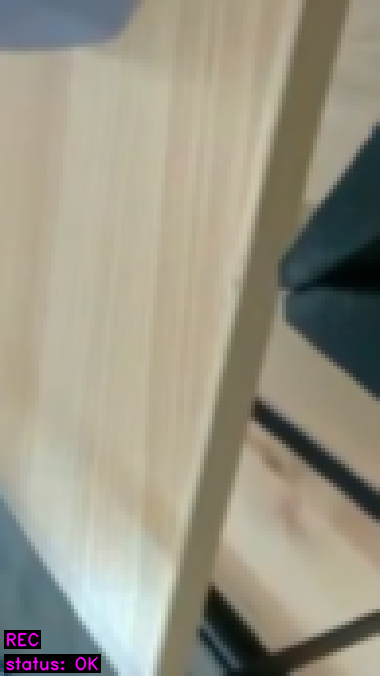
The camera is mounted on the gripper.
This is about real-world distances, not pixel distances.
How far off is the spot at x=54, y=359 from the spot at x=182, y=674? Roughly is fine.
about 0.10 m
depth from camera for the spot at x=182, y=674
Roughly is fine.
about 0.21 m
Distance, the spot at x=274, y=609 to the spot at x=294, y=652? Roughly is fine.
about 0.17 m
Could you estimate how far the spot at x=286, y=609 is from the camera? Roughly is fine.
about 0.39 m
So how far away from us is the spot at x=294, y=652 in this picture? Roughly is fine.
about 0.24 m
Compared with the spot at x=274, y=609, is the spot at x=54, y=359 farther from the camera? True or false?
false
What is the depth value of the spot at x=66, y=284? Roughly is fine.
about 0.24 m
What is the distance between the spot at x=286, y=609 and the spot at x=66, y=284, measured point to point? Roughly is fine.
about 0.24 m
